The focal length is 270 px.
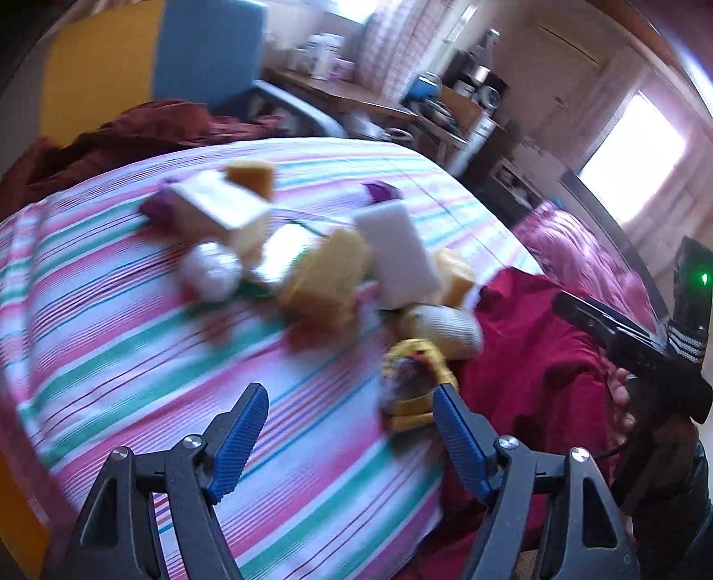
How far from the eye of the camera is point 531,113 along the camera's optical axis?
169.8 centimetres

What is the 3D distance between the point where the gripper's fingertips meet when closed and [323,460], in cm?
8.1

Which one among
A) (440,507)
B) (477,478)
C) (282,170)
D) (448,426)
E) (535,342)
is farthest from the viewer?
(282,170)

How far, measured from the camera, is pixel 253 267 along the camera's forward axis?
223mm

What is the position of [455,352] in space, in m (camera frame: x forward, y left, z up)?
(0.237, -0.096, -0.037)

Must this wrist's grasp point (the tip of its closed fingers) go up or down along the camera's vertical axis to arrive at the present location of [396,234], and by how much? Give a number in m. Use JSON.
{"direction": "up", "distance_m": 0.106}

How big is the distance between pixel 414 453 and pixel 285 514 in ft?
0.363

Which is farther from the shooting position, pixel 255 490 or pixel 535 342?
pixel 535 342

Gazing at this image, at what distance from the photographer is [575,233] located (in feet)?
3.379

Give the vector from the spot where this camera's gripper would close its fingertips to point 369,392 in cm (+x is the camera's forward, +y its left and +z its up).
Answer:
(8.4, -1.6, -3.1)

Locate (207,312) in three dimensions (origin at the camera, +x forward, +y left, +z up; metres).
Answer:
(0.201, 0.116, -0.001)

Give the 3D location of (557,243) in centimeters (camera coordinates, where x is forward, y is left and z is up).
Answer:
(79.4, -78.4, 25.7)

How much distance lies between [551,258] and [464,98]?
1.600 m

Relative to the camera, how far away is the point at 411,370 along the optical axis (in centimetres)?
18.5

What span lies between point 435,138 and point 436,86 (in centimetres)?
44.8

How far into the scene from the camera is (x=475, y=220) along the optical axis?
1.729 ft

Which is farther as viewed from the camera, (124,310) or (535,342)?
(535,342)

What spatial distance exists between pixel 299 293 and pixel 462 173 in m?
2.661

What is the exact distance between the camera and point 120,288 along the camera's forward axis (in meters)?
0.176

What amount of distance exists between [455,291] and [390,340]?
0.080 metres

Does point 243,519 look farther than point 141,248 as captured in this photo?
No

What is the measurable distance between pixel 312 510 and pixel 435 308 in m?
0.194

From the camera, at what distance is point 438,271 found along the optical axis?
0.834 ft

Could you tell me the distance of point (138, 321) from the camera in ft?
0.559

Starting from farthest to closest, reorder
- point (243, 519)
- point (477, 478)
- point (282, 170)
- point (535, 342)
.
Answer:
point (282, 170)
point (535, 342)
point (243, 519)
point (477, 478)

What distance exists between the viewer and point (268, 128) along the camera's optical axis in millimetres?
490

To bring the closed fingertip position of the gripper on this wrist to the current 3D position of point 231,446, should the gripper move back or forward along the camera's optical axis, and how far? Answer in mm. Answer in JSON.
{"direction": "back", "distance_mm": 57}
